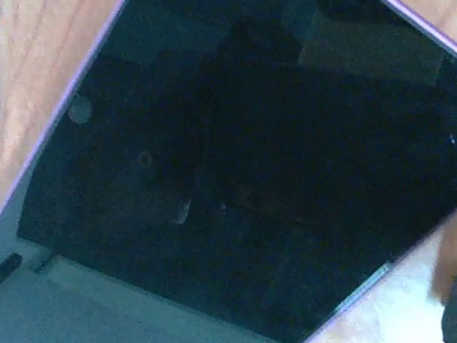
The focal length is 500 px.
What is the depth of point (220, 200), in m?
0.103
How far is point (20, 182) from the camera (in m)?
0.118
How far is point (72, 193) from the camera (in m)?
0.114
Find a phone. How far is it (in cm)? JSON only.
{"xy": [267, 127], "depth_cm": 9.6}
